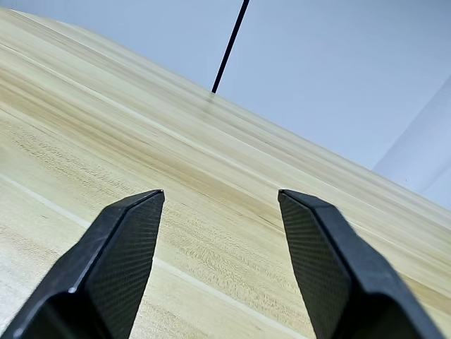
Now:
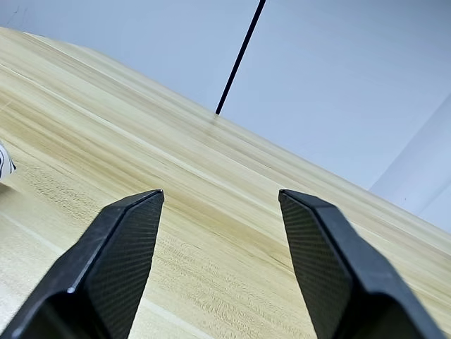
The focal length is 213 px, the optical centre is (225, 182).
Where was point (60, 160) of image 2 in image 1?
[54, 127]
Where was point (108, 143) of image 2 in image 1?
[102, 114]
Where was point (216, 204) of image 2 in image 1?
[208, 171]
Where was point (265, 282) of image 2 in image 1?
[252, 237]
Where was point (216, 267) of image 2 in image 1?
[204, 222]
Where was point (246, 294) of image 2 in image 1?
[233, 246]
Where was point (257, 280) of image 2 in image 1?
[244, 235]
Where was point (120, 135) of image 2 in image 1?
[114, 108]
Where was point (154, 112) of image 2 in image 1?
[150, 89]
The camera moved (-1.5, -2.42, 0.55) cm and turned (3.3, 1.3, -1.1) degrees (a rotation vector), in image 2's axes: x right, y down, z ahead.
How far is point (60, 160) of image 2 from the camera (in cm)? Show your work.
In image 1: (54, 127)
Lens distortion: small
Corrected for the turn = (54, 127) rotated by (-3.3, -1.3, 1.1) degrees = (49, 136)
Shift in y = 136 - 160 = -24 px
Pixels from centre = 136 - 182 = -46 px
Depth = (focal length * move down - pixels from centre * move ahead) / shift = (213 * (-2.42) - (-46) * 0.55) / (-24) = (-515.46 - (-25.3)) / (-24) = -490.16 / (-24) = 20.4 cm
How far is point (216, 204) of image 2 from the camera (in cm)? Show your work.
In image 1: (208, 171)
Lens distortion: small
Corrected for the turn = (208, 171) rotated by (-3.3, -1.3, 1.1) degrees = (203, 183)
Shift in y = 183 - 204 = -21 px
Pixels from centre = 183 - 182 = 1 px
Depth = (focal length * move down - pixels from centre * move ahead) / shift = (213 * (-2.42) - 1 * 0.55) / (-21) = (-515.46 - 0.55) / (-21) = -516.01 / (-21) = 24.6 cm
